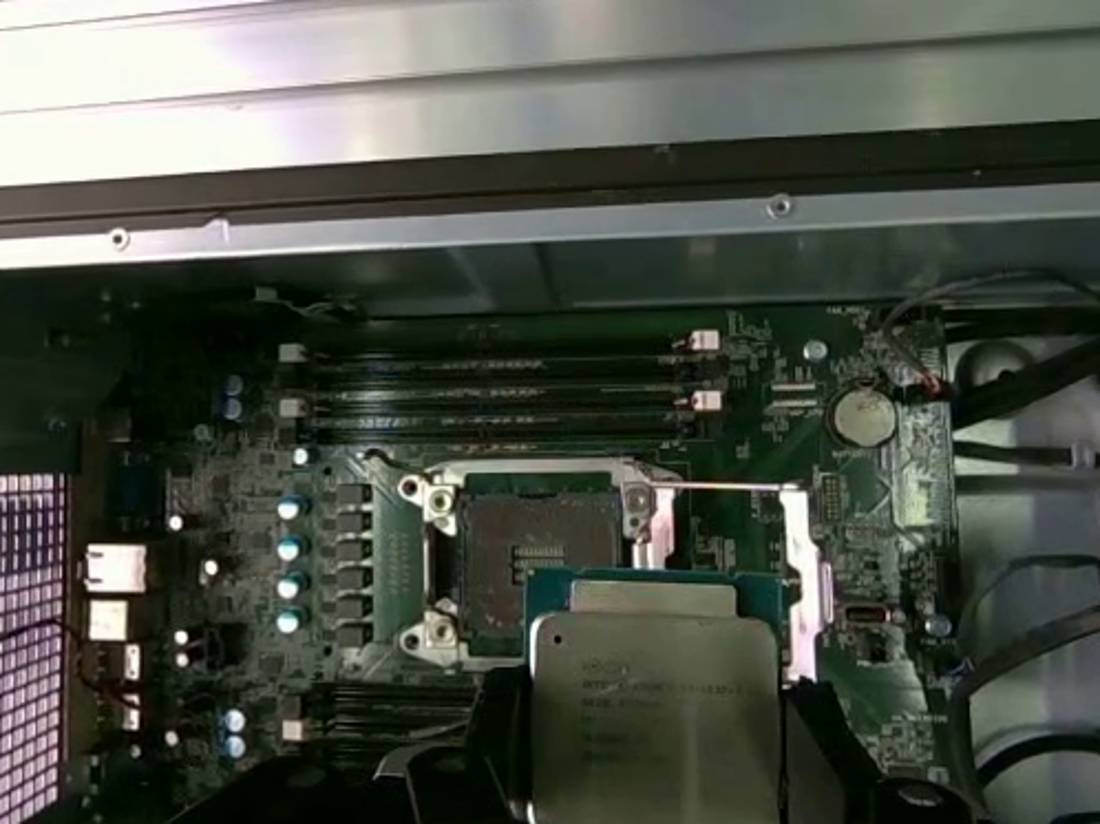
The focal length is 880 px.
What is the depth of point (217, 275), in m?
0.27
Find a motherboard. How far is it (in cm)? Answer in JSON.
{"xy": [372, 487], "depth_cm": 32.6}
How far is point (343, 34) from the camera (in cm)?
36.7
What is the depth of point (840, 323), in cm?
30.7
